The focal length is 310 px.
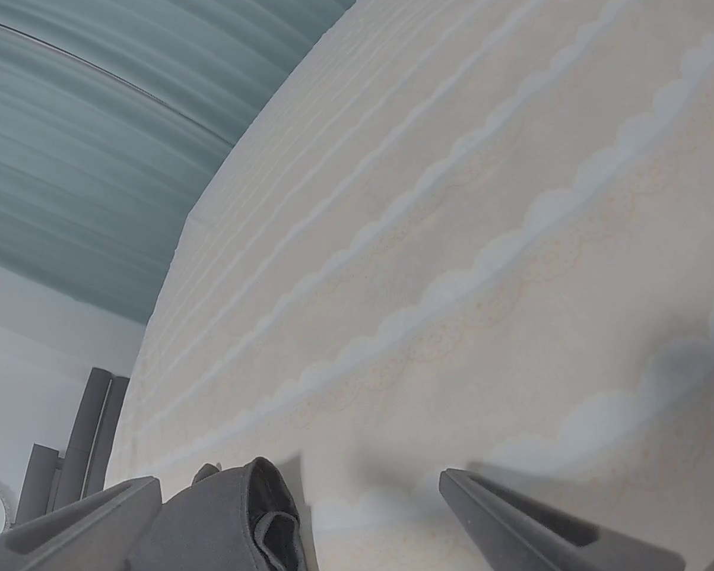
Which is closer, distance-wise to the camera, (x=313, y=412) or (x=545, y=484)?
(x=545, y=484)

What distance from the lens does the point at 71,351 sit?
1.48 metres

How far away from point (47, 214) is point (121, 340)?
41.73 inches

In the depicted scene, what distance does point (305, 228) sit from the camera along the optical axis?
0.27 metres

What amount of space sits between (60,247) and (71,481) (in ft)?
4.86

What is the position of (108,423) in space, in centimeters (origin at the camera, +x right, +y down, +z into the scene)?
(-160.8, 88.6, 146.5)

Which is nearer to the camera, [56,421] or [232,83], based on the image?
[232,83]

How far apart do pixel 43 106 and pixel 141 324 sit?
1.68 metres

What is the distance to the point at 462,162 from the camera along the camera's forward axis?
0.17m

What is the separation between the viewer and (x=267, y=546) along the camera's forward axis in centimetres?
11.1

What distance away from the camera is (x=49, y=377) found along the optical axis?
1.44 meters

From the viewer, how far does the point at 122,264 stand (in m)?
1.60

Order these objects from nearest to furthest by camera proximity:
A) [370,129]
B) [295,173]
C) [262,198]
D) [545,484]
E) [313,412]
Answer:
1. [545,484]
2. [313,412]
3. [370,129]
4. [295,173]
5. [262,198]

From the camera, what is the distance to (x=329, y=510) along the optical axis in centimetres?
11.8

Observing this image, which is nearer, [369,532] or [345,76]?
[369,532]

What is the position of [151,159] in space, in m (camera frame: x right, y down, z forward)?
(-0.971, -0.658, 1.258)

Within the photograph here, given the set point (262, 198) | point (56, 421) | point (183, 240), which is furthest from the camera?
point (56, 421)

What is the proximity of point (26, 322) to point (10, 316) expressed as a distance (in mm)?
119

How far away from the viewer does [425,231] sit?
0.17 m

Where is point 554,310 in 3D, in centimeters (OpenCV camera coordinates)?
(7.0, 0.7, 10.3)

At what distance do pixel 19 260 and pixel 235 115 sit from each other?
1795 mm

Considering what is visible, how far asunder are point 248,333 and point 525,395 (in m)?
0.22

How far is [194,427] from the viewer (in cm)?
25.3
